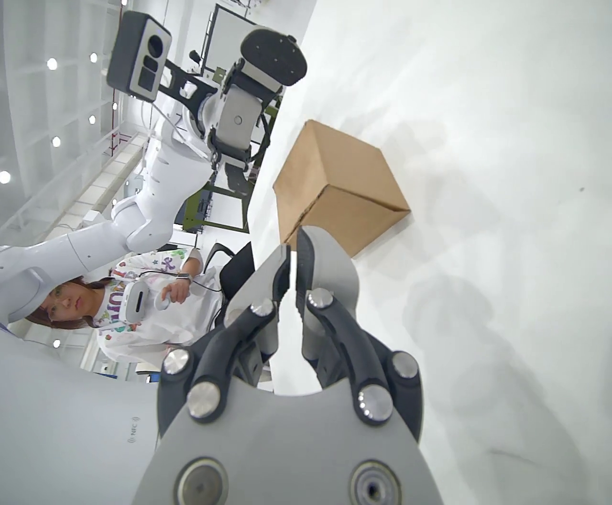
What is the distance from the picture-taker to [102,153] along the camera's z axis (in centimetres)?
581.4

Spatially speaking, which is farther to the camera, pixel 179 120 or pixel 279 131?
pixel 279 131

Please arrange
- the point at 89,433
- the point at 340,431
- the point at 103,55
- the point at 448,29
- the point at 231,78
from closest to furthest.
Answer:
the point at 340,431
the point at 448,29
the point at 231,78
the point at 89,433
the point at 103,55

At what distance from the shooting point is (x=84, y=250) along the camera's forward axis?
16.98 inches

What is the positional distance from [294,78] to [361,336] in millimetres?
229

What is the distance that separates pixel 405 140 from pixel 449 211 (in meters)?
0.08

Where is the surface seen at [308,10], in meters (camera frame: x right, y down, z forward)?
(0.111, -2.394, 2.185)

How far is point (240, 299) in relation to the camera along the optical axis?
93 millimetres

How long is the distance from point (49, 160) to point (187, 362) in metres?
7.16

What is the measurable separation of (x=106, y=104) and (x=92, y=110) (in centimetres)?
55.8

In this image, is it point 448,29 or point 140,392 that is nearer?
point 448,29

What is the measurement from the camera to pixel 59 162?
478.4 centimetres

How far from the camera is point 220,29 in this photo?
4.110 feet

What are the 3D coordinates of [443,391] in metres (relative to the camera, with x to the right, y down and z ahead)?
(0.094, 0.096, 0.138)

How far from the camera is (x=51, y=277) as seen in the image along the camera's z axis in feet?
1.36

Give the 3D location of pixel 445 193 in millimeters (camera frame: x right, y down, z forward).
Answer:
(104, -35, 156)

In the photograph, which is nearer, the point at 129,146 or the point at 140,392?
the point at 140,392

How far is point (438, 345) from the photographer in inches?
5.77

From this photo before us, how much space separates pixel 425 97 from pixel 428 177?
0.07m

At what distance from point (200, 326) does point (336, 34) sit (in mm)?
952

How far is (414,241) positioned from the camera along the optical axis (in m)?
0.17

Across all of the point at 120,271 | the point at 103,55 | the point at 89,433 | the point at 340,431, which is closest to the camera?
the point at 340,431

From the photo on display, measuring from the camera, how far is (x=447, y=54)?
16.4 centimetres
